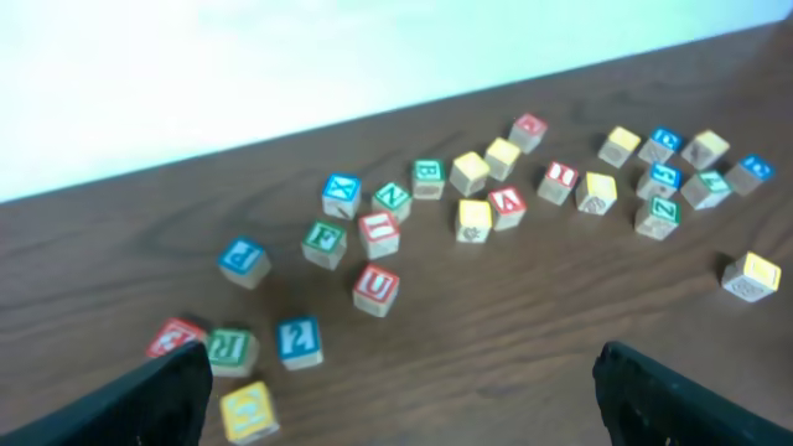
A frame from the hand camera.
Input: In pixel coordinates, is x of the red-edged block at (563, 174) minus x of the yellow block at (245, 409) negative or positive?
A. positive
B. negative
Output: A.
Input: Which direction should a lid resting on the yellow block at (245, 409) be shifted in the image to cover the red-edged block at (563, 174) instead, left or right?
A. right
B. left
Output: A.
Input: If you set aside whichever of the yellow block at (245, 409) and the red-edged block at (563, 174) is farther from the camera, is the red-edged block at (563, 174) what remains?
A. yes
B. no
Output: B.
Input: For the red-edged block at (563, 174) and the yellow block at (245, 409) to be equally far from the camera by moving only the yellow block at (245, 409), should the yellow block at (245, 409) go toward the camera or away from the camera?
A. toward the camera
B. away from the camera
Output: B.
